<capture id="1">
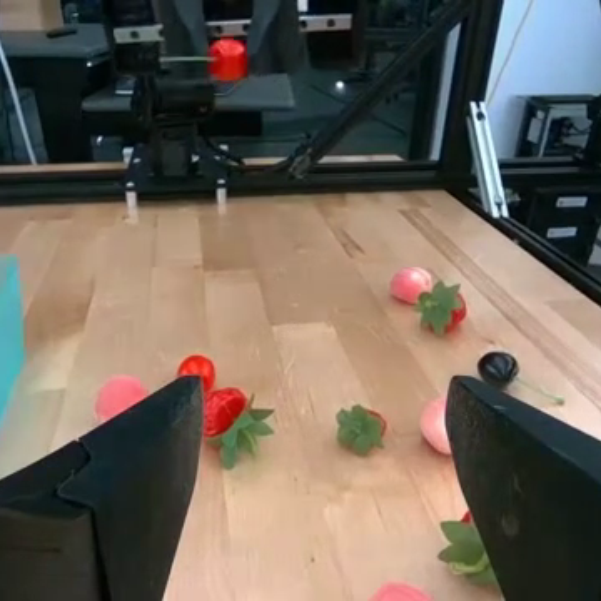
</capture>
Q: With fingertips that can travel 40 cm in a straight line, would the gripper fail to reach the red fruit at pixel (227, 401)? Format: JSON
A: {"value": false}
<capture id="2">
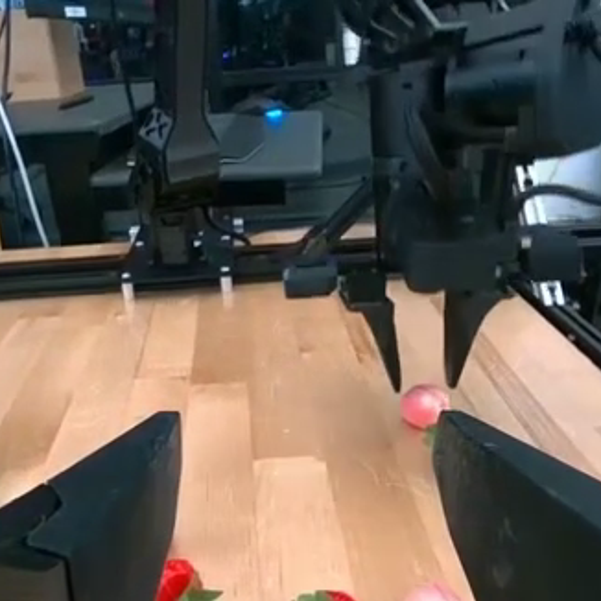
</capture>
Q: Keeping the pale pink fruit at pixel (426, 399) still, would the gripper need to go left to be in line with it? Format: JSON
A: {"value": false}
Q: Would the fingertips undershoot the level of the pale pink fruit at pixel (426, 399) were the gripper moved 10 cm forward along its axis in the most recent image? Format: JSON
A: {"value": true}
